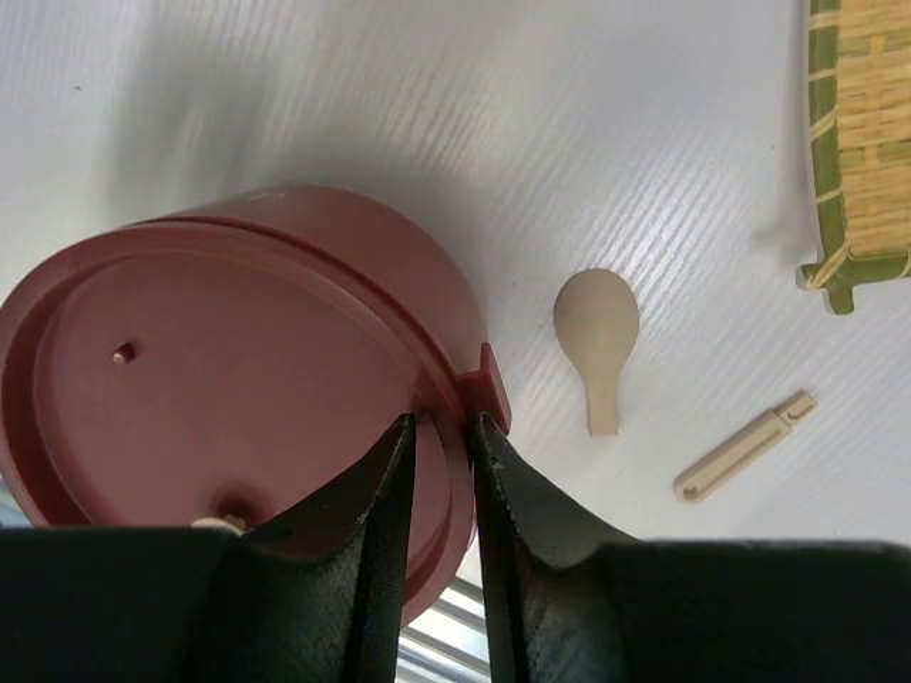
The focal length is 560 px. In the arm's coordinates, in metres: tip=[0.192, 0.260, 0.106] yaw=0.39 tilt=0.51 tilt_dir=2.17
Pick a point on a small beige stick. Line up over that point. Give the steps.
Small beige stick: pixel (773, 426)
Spot straight below the gripper: (441, 421)
Offset right in the image ≈ 0.133 m
Offset up in the image ≈ -0.045 m
Image right, in the arm's axes = (cos(yaw), sin(yaw)) = (cos(0.39), sin(0.39)) = (0.925, 0.380)
Image up, in the arm's axes = (-sin(yaw), cos(yaw)) = (-0.380, 0.925)
Move = offset right × image right + offset up × image up = 0.133 × (0.925, 0.380) + (-0.045) × (-0.380, 0.925) = (0.140, 0.009) m
New position = tip + move = (0.192, 0.260) + (0.140, 0.009) = (0.332, 0.269) m
Length of the move = √(0.140² + 0.009²) = 0.140 m
Lined up before the move (within 0.02 m)? 0.140 ≥ 0.02, so no
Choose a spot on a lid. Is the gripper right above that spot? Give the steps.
Lid: pixel (197, 370)
Spot straight below the gripper: (441, 421)
Offset right in the image ≈ -0.071 m
Offset up in the image ≈ 0.009 m
Image right, in the arm's axes = (cos(yaw), sin(yaw)) = (cos(0.39), sin(0.39)) = (0.925, 0.380)
Image up, in the arm's axes = (-sin(yaw), cos(yaw)) = (-0.380, 0.925)
Move = offset right × image right + offset up × image up = -0.071 × (0.925, 0.380) + 0.009 × (-0.380, 0.925) = (-0.069, -0.019) m
New position = tip + move = (0.192, 0.260) + (-0.069, -0.019) = (0.123, 0.241) m
Length of the move = √((-0.069)² + (-0.019)²) = 0.072 m
Lined up (within 0.02 m)? 0.072 ≥ 0.02, so no
